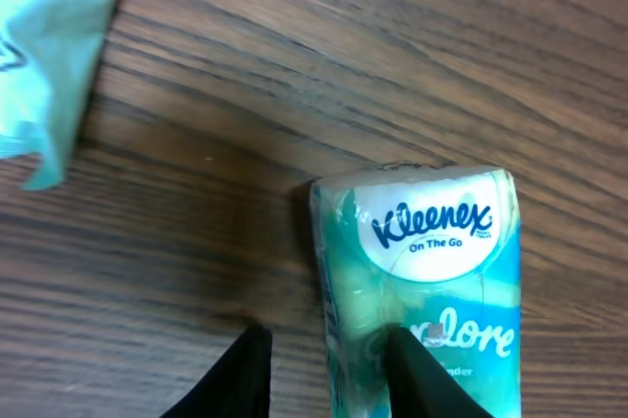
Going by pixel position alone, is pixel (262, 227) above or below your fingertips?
above
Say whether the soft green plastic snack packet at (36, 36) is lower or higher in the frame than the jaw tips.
higher
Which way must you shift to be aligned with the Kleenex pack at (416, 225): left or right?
right
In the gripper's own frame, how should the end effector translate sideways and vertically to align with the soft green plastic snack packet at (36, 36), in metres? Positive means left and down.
(+0.057, -0.071)
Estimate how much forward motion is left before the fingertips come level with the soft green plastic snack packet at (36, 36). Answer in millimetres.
5
